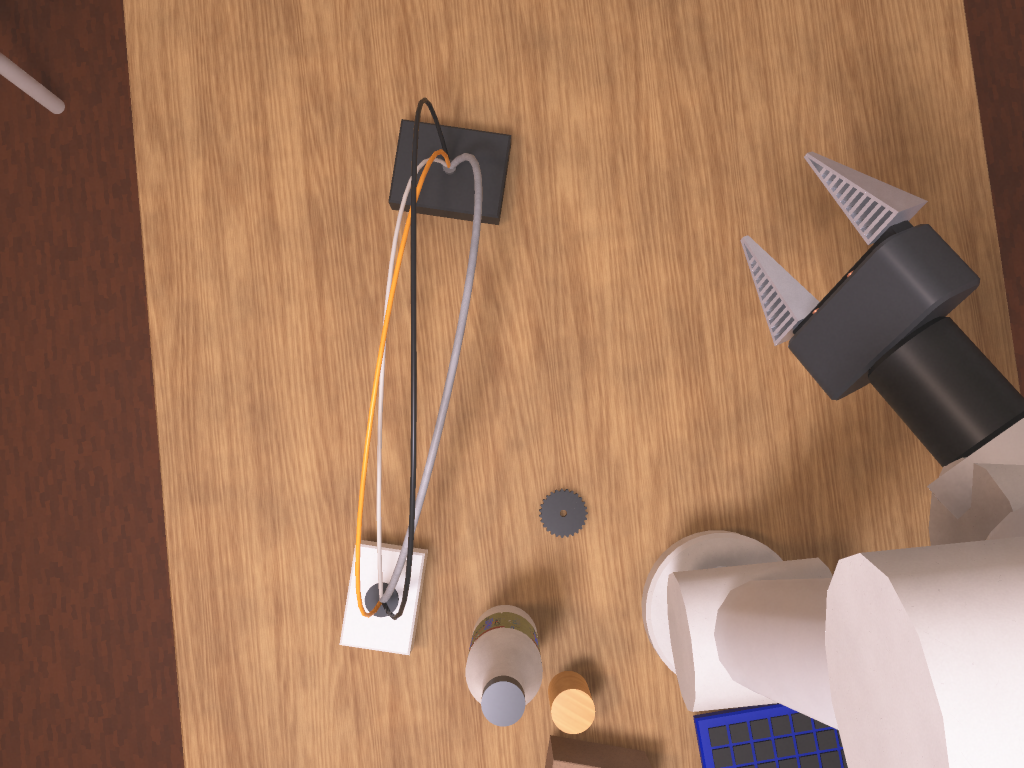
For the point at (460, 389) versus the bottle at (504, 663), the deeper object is the point at (460, 389).
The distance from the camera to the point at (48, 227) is 172.3 cm.
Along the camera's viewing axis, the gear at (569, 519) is 87.7 cm out.
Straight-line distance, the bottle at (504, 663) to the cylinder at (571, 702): 13.8 cm.
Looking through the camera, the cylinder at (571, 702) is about 80.6 cm away.
